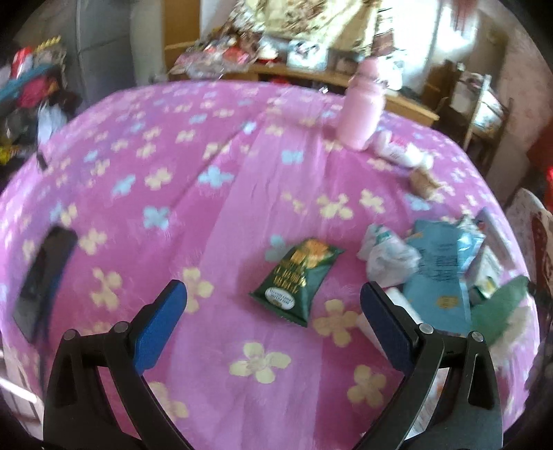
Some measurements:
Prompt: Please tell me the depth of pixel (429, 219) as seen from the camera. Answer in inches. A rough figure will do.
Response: Its depth is about 10 in.

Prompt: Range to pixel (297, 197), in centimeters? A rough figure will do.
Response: Close to 25 cm.

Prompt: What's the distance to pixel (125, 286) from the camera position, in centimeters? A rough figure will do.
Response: Approximately 16 cm.

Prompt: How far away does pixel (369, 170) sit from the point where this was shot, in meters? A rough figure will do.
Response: The camera is 0.30 m from pixel (369, 170).

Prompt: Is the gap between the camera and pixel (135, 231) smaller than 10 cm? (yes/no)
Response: no

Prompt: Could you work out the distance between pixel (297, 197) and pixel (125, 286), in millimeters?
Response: The distance is about 210 mm.

